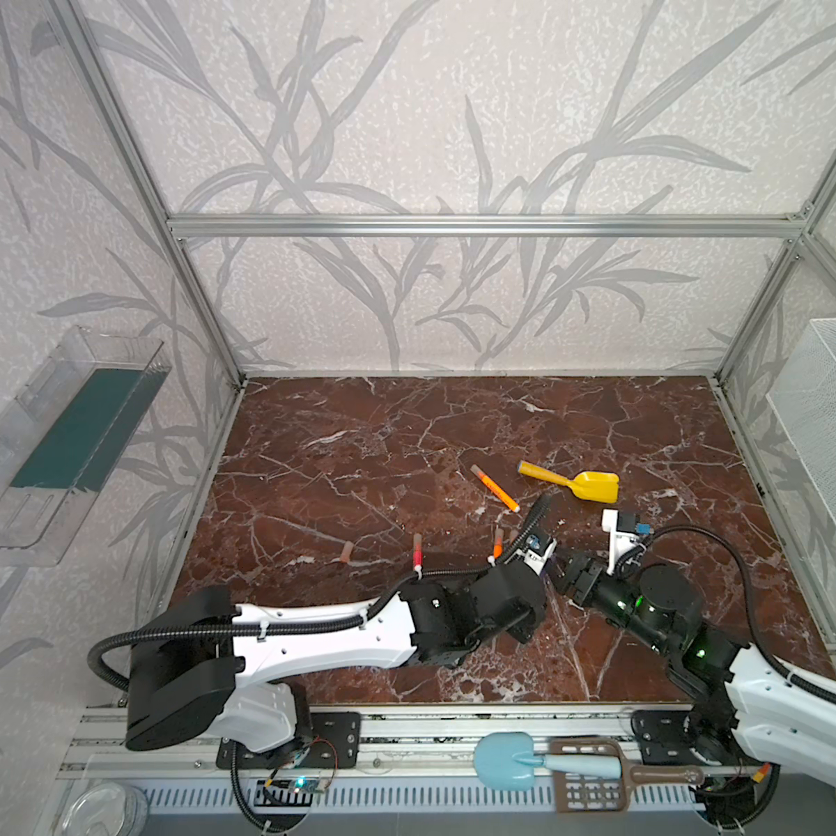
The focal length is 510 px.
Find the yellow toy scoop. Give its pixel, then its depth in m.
(593, 485), 1.035 m
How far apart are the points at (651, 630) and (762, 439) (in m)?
0.702
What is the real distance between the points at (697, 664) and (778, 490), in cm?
64.0
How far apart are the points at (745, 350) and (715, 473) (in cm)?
32.2
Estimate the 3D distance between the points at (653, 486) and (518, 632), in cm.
50.7
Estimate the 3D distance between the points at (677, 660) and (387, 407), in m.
0.775
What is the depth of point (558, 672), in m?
0.817
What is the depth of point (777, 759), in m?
0.597
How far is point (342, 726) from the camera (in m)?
0.759
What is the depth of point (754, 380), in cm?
118.0
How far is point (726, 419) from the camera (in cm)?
117.3
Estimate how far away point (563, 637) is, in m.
0.851
